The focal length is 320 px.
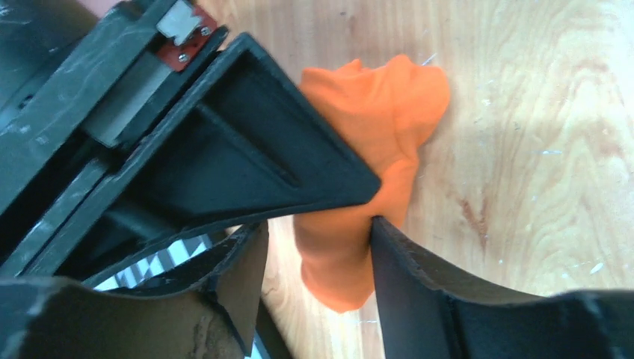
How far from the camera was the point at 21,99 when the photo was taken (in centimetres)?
8.0

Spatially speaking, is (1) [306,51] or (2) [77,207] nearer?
(2) [77,207]

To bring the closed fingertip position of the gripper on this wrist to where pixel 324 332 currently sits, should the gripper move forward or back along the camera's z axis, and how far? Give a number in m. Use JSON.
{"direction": "forward", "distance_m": 0.077}

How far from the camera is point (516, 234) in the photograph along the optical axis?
134 mm

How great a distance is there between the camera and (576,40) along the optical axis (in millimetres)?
109

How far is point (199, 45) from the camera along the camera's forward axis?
3.63 inches

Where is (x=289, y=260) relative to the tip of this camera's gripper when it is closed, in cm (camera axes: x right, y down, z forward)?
(-2.3, 3.9, 8.6)

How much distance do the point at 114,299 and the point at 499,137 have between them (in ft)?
0.45

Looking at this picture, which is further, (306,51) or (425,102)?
(306,51)

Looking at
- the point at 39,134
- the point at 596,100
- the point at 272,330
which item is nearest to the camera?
the point at 39,134

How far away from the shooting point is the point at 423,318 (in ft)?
0.23

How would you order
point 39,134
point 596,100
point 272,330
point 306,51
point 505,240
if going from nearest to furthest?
point 39,134 < point 596,100 < point 505,240 < point 306,51 < point 272,330

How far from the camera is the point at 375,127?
123mm

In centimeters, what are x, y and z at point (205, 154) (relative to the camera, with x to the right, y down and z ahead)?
(-3.8, -0.9, 10.4)

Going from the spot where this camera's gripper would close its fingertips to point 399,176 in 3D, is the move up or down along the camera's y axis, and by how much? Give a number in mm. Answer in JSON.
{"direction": "up", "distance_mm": 20}

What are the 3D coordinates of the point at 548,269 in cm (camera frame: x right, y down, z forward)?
(9.1, 3.5, 12.9)

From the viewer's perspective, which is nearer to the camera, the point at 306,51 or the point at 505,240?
the point at 505,240

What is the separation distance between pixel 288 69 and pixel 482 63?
112 millimetres

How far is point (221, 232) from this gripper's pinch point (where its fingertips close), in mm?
155

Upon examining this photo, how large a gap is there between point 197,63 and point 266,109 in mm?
25

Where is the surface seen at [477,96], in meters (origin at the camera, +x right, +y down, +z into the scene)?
(0.064, -0.035, 0.133)

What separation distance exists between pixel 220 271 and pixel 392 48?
12.6 centimetres

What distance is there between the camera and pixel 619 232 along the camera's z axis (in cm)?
11.2

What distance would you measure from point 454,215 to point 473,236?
0.040ft

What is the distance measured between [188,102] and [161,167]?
1.01 inches

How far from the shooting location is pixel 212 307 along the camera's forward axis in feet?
0.22

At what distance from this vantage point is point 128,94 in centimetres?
8.9
